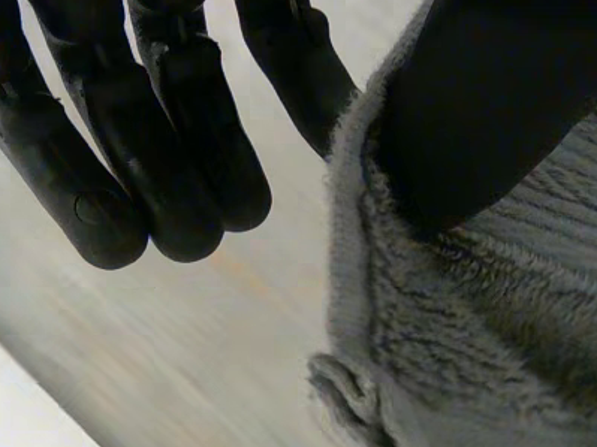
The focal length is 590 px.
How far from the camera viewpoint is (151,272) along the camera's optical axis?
1.919ft

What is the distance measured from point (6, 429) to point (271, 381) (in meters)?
0.276

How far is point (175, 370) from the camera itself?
56.6cm

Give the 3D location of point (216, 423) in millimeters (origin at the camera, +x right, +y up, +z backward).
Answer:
(-79, -193, -549)

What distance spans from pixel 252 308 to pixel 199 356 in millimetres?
71

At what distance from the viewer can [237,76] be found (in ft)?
1.954

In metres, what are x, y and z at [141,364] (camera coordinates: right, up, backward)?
(-0.159, -0.142, -0.575)

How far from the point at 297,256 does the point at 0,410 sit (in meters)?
0.343

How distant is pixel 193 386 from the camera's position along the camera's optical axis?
1.838ft

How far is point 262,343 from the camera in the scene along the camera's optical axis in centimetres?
55.3

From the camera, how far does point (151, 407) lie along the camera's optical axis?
56.5cm

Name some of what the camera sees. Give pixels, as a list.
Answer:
- towel [548,353]

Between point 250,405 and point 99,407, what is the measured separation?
161 millimetres

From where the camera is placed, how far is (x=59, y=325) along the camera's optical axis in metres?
0.600

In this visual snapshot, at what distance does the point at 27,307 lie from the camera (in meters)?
0.610
